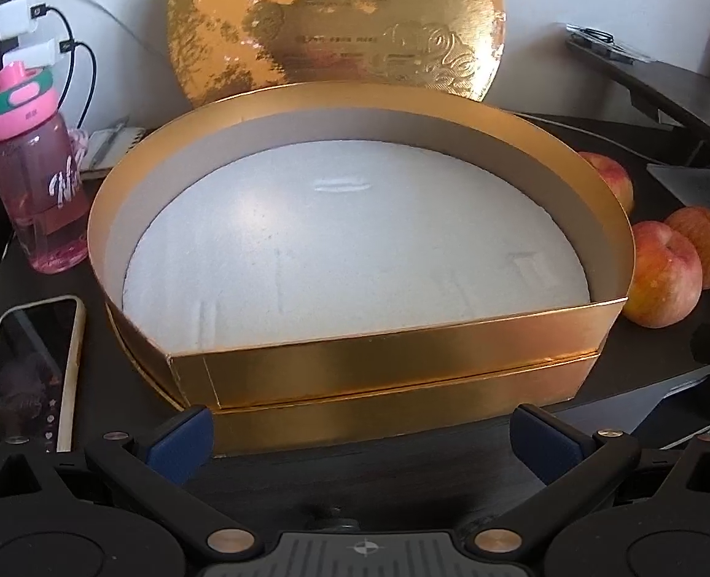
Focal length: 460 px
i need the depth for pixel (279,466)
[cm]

Its depth is about 23.2 cm.

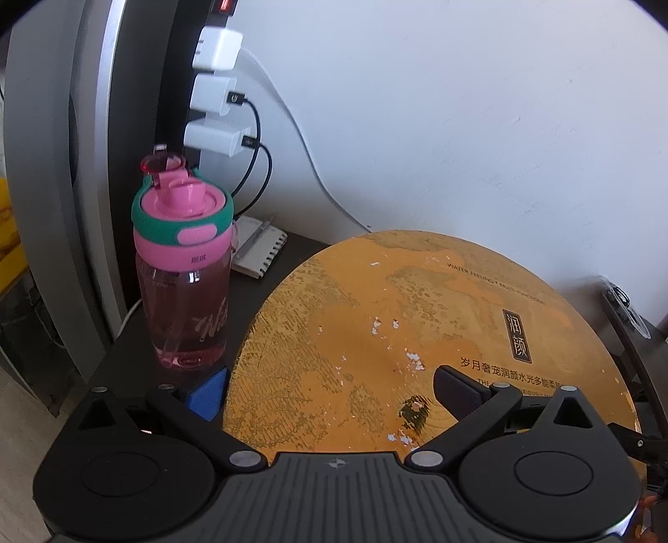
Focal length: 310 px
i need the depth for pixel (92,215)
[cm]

Its depth is about 25.8 cm.

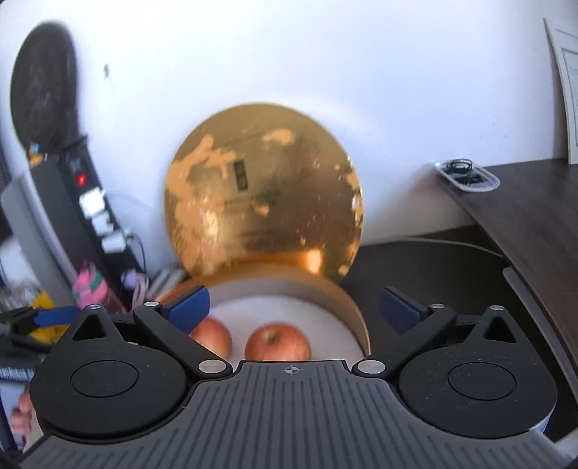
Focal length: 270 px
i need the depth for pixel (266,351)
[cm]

Its depth is about 27.8 cm.

